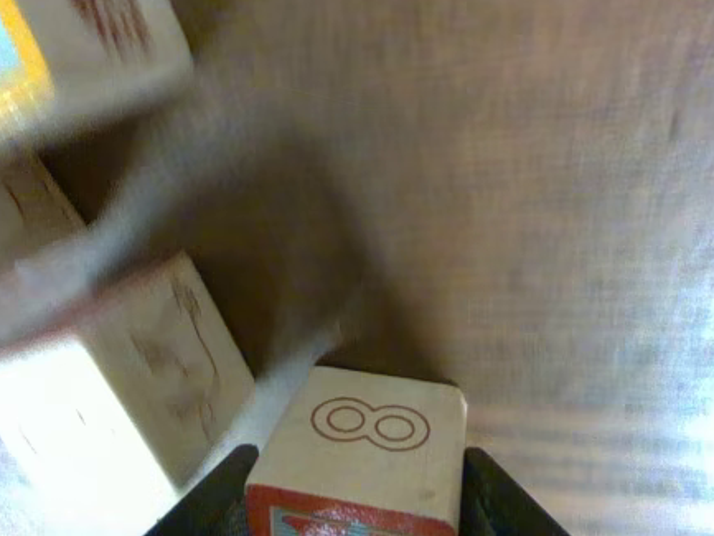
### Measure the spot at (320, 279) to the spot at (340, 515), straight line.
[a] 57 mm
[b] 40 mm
[b] 40 mm

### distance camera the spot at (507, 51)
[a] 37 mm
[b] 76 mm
[b] 76 mm

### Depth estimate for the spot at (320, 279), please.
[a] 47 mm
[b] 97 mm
[b] 97 mm

